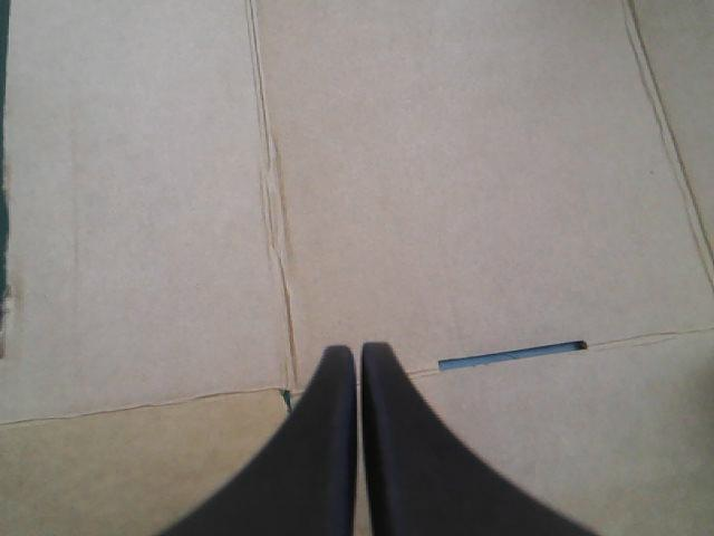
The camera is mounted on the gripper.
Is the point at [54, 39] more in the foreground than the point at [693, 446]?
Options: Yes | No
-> No
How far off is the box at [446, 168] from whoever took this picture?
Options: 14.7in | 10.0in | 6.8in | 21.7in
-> 10.0in
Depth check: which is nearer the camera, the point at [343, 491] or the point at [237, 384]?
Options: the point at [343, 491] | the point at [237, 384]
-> the point at [343, 491]
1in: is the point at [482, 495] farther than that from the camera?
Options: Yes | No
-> Yes
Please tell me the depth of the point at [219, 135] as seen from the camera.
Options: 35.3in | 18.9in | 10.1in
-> 10.1in
